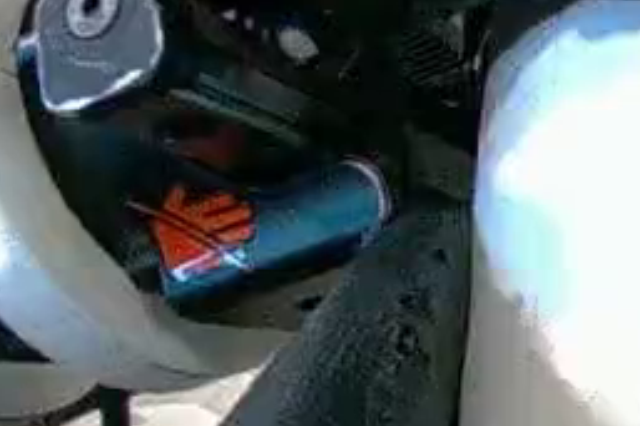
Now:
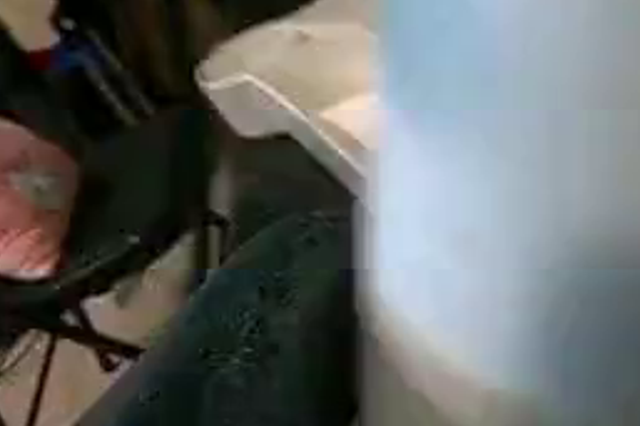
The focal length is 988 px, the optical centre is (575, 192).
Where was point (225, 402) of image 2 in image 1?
on the gripper
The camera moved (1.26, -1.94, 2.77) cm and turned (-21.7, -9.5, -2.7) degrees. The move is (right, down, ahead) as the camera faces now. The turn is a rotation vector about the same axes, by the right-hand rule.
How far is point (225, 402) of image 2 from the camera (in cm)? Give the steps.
Match in image 1: it moves with the camera, so can't triangulate
Depth by eye: about 6.8 cm
